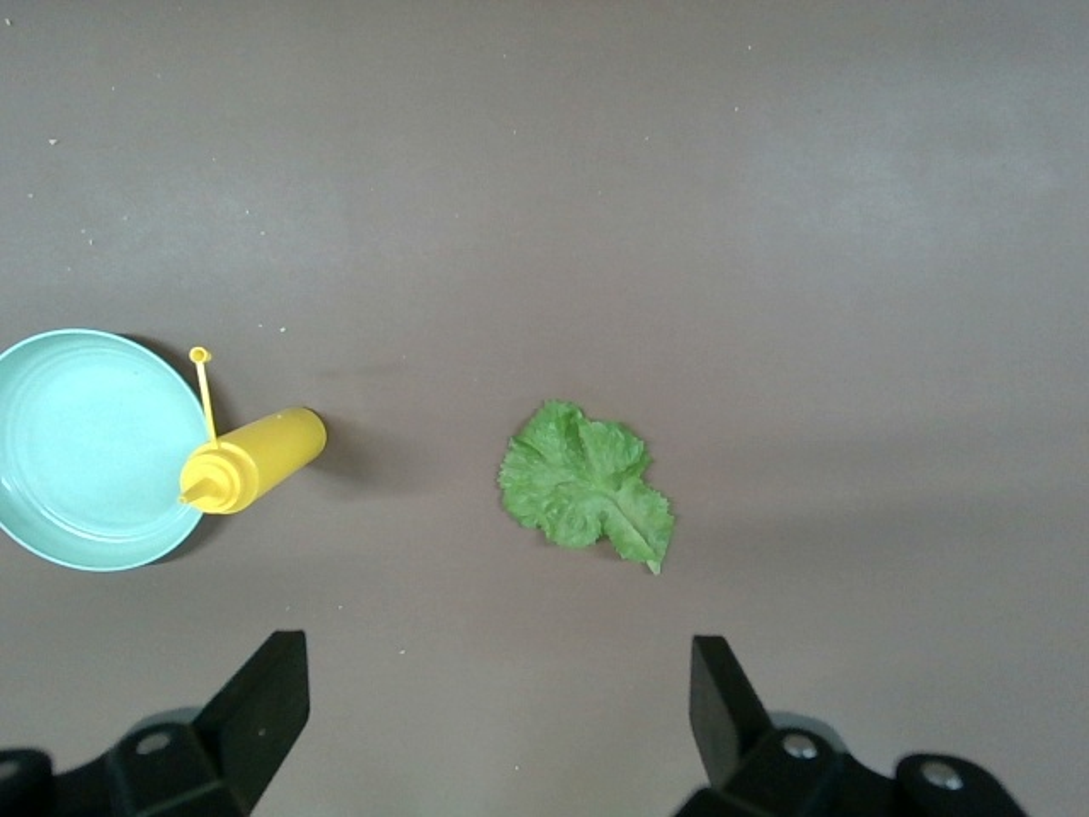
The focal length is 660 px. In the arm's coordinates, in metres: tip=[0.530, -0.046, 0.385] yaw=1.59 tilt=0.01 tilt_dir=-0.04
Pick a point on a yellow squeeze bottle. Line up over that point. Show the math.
Yellow squeeze bottle: pixel (244, 463)
Going straight down, the gripper lands at: (531, 426)
Error right in the image ≈ -0.176 m
Error up in the image ≈ -0.002 m
Image right, in the arm's axes = (cos(yaw), sin(yaw)) = (cos(1.59), sin(1.59)) = (-0.019, 1.000)
Image up, in the arm's axes = (-sin(yaw), cos(yaw)) = (-1.000, -0.019)
Move = error right · image right + error up · image up = -0.176 · (-0.019, 1.000) + (-0.002) · (-1.000, -0.019) = (0.005, -0.176) m
Goal = tip + move = (0.530, -0.046) + (0.005, -0.176) = (0.535, -0.222) m
Distance to move = √(0.005² + (-0.176)²) = 0.176 m
Lined up to begin with (within 0.02 m)? 0.176 ≥ 0.02, so no
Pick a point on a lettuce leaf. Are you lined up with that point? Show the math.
Lettuce leaf: pixel (572, 468)
Going straight down, the gripper lands at: (531, 426)
Error right in the image ≈ 0.033 m
Error up in the image ≈ -0.035 m
Image right, in the arm's axes = (cos(yaw), sin(yaw)) = (cos(1.59), sin(1.59)) = (-0.019, 1.000)
Image up, in the arm's axes = (-sin(yaw), cos(yaw)) = (-1.000, -0.019)
Move = error right · image right + error up · image up = 0.033 · (-0.019, 1.000) + (-0.035) · (-1.000, -0.019) = (0.034, 0.034) m
Goal = tip + move = (0.530, -0.046) + (0.034, 0.034) = (0.564, -0.012) m
Distance to move = √(0.034² + 0.034²) = 0.048 m
Lined up (within 0.02 m)? 0.048 ≥ 0.02, so no
